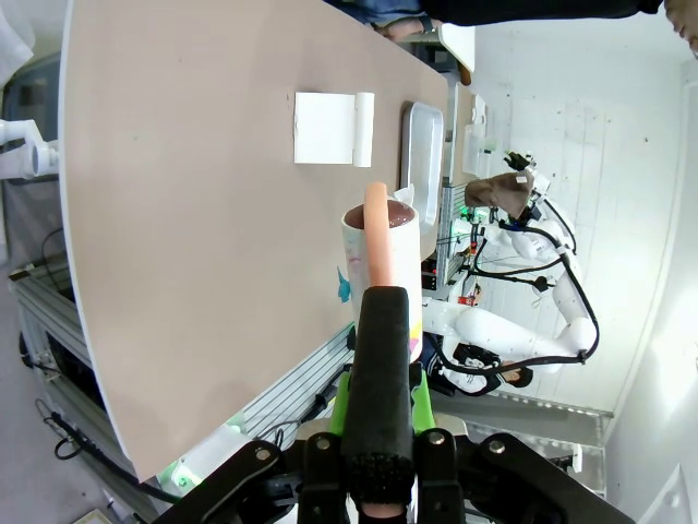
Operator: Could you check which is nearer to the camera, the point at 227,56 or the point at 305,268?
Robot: the point at 227,56
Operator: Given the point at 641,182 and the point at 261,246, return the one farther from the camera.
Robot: the point at 641,182
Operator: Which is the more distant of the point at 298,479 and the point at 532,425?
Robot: the point at 532,425
